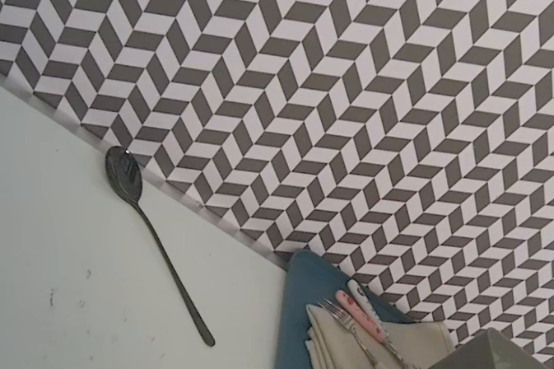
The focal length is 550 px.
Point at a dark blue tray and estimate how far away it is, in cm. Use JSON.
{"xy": [302, 324], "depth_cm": 61.0}
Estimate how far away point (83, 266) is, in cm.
46.8
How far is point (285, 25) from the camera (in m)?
0.50
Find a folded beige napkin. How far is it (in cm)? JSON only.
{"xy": [340, 361], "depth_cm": 58.4}
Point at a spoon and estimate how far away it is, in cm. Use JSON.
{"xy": [157, 236], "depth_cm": 52.9}
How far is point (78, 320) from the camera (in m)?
0.44
